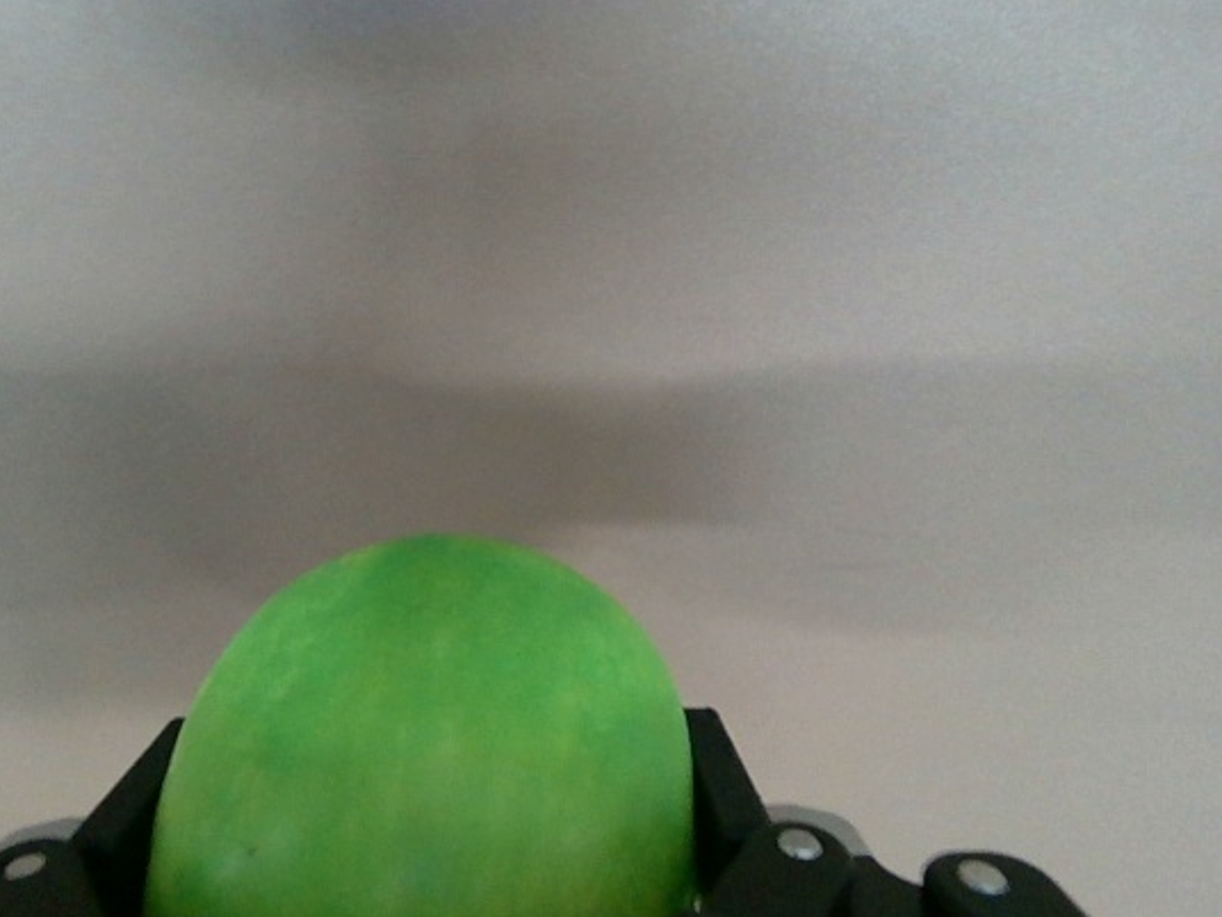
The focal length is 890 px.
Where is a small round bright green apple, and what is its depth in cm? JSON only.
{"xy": [434, 751], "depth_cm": 10.5}
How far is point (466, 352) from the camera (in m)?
0.209
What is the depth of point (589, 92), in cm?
17.8
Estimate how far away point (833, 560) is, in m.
0.225
